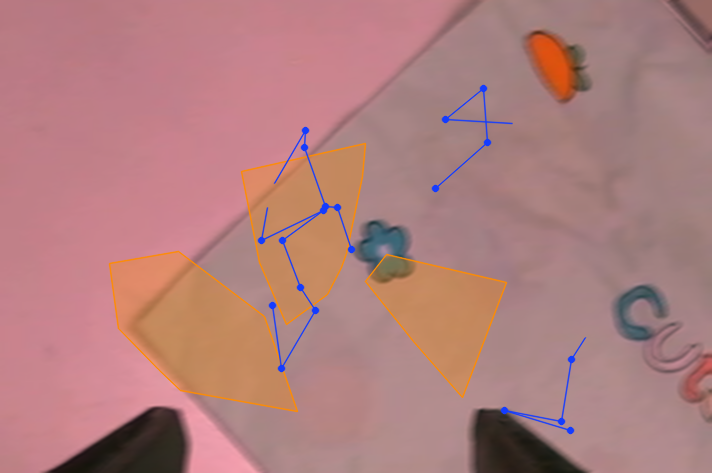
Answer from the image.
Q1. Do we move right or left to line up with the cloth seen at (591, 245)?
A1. Should be right.

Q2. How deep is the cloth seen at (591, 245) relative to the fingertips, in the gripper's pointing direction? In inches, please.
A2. 7.2 in forward.

